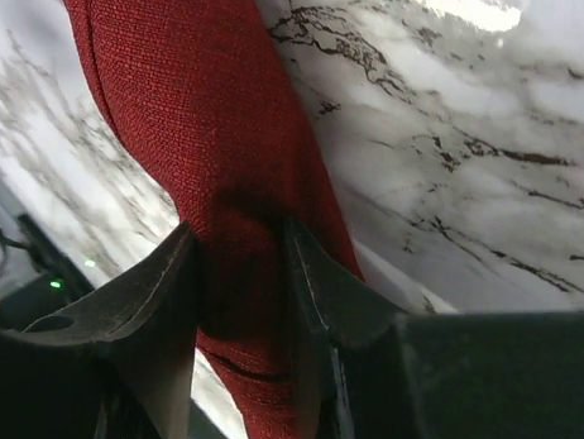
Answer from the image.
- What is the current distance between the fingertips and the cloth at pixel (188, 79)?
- 5.3cm
